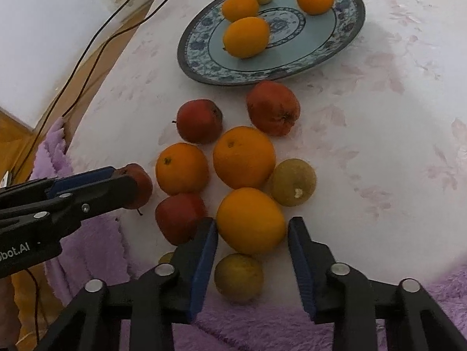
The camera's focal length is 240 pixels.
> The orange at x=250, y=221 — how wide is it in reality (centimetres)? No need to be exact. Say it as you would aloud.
Three centimetres.
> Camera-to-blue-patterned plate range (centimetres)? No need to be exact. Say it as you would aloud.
Eighteen centimetres.
